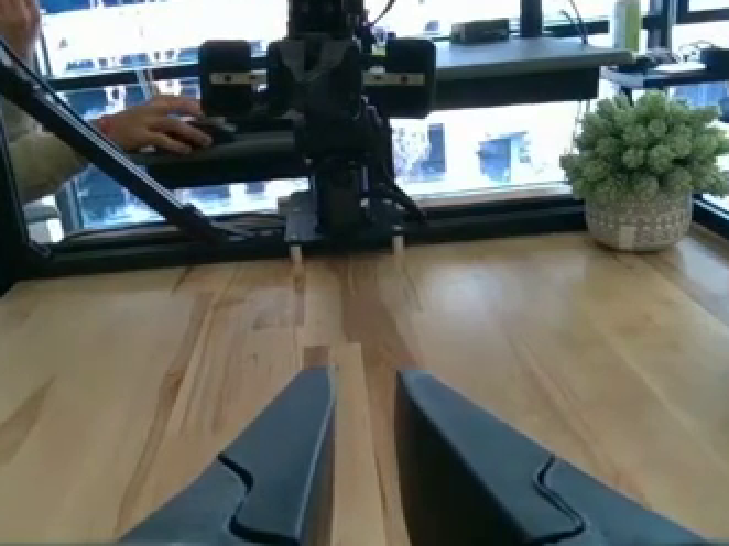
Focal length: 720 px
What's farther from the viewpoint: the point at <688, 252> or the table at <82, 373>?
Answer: The point at <688, 252>, by depth.
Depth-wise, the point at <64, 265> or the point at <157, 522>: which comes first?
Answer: It looks like the point at <157, 522> is nearer.
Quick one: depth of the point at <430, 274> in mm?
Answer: Depth: 684 millimeters.
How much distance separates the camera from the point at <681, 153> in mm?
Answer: About 635 millimeters.
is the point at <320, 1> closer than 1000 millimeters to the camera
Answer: Yes.
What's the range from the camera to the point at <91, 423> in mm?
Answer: I'd say 467 millimeters.
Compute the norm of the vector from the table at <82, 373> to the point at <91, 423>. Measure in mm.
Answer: Approximately 82 millimeters.
